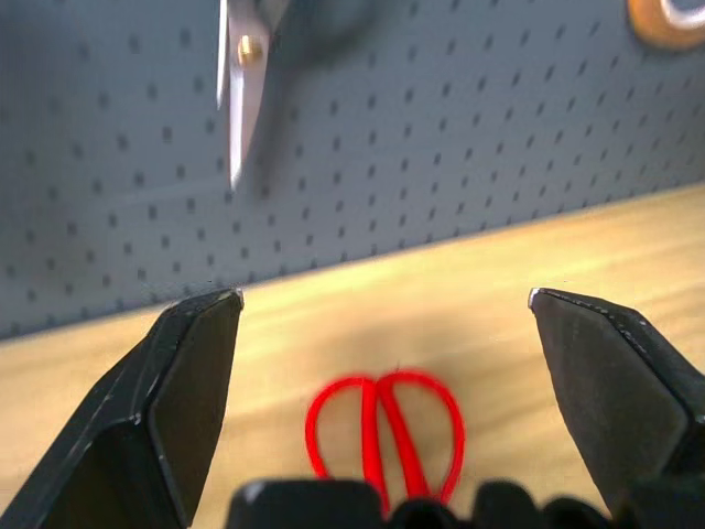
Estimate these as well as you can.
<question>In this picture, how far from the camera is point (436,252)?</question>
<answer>The camera is separated from point (436,252) by 13.8 in.</answer>
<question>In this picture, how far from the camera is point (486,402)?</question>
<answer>The camera is separated from point (486,402) by 10.1 in.</answer>
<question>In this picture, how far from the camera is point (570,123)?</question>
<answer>The camera is separated from point (570,123) by 12.3 in.</answer>
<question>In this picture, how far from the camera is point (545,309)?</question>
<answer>The camera is separated from point (545,309) by 4.1 in.</answer>
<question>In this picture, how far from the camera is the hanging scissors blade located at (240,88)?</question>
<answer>The camera is separated from the hanging scissors blade located at (240,88) by 8.0 in.</answer>
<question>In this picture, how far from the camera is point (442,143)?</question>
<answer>The camera is separated from point (442,143) by 11.6 in.</answer>
